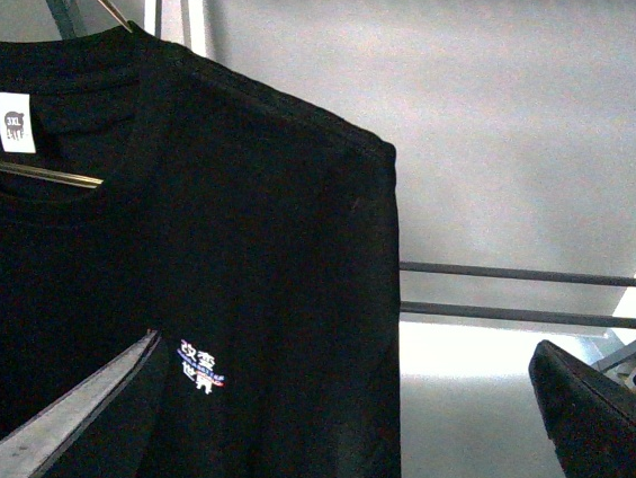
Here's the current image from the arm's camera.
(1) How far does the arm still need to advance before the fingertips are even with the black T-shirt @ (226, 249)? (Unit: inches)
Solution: roughly 5.7 inches
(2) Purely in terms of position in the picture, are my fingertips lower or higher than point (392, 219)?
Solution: lower
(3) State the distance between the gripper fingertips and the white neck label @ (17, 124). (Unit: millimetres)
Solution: roughly 244 millimetres
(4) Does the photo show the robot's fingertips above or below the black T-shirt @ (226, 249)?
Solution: below
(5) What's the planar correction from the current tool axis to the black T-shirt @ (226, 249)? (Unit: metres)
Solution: 0.053 metres to the left; 0.052 metres down
